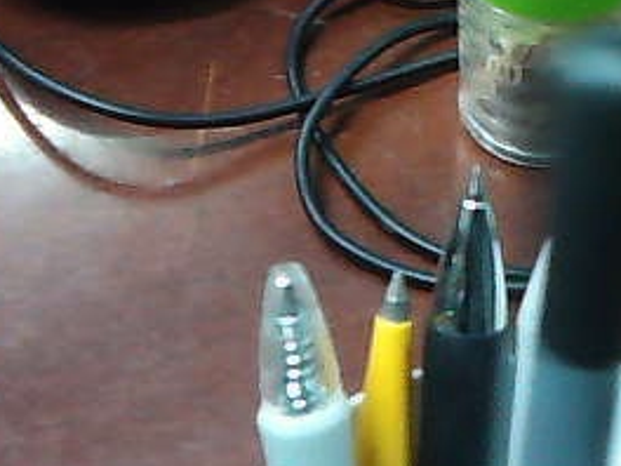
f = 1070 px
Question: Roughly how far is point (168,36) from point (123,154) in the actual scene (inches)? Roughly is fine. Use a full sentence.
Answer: The direct distance between point (168,36) and point (123,154) works out to 2 inches.

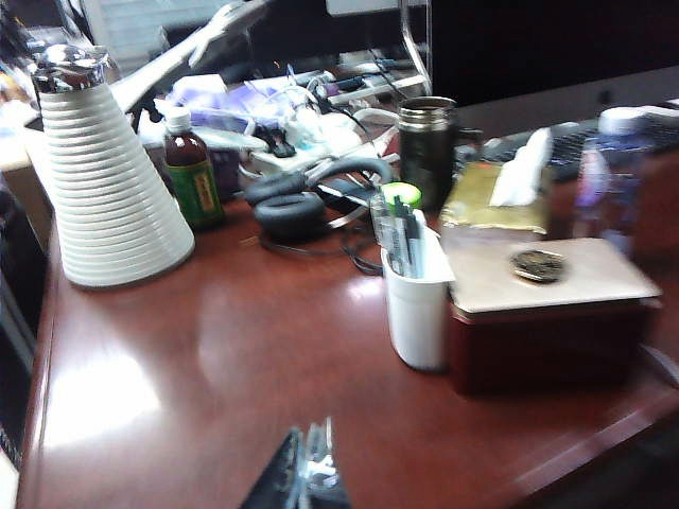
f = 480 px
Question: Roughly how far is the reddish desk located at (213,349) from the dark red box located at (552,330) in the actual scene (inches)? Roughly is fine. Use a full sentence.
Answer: The direct distance between the reddish desk located at (213,349) and the dark red box located at (552,330) works out to 13 inches.

